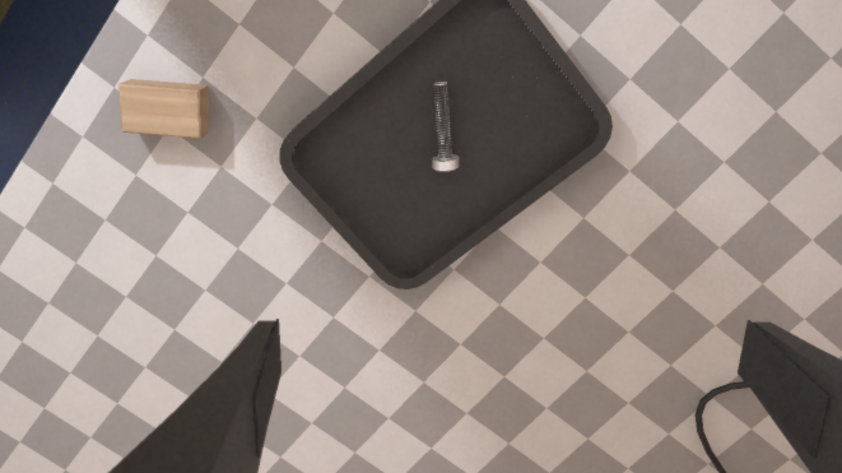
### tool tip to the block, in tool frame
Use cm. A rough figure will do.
Left 15 centimeters, then up 1 centimeter, then forward 25 centimeters.

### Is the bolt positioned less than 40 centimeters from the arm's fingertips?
Yes.

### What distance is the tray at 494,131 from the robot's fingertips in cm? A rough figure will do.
26 centimeters.

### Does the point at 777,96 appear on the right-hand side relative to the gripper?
Yes.

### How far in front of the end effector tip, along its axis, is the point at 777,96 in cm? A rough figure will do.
25 centimeters.

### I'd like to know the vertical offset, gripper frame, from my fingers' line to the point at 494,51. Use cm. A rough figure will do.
Up 4 centimeters.

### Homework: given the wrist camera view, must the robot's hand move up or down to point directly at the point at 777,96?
Up.

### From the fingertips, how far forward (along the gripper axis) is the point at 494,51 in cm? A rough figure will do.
26 centimeters.

